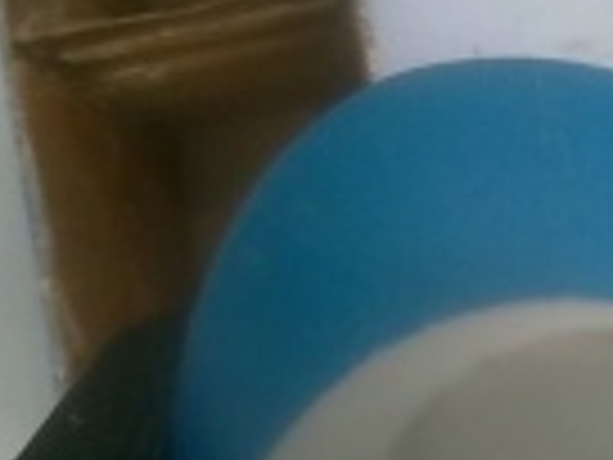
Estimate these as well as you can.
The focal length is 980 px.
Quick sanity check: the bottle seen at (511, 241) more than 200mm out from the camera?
No.
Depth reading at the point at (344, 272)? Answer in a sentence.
The camera is 79mm from the point at (344, 272).
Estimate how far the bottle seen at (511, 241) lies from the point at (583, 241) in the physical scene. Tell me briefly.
About 6mm.
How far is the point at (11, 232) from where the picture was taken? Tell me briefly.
Around 467mm.
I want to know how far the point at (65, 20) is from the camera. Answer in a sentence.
The point at (65, 20) sits about 317mm away.
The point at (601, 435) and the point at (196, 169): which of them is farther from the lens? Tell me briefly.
Probably the point at (196, 169).
